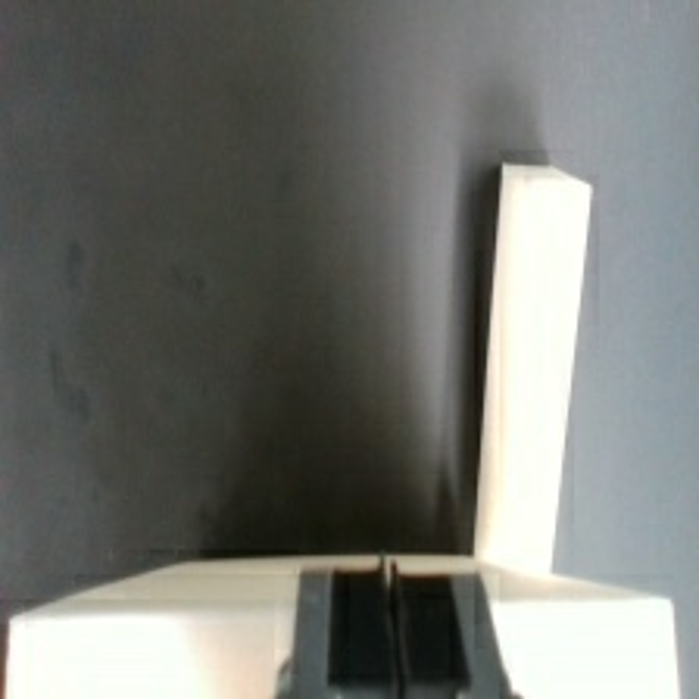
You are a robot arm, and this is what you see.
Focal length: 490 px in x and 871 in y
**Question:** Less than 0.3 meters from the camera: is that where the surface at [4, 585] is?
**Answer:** yep

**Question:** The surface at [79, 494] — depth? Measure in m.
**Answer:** ~0.206 meters

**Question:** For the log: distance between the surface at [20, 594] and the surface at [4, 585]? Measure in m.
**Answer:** ~0.007 meters

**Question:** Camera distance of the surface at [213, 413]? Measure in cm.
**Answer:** ~20.4 centimeters

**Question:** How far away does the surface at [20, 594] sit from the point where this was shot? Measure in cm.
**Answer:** ~21.2 centimeters

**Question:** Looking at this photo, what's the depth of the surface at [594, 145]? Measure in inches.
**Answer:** ~7.7 inches

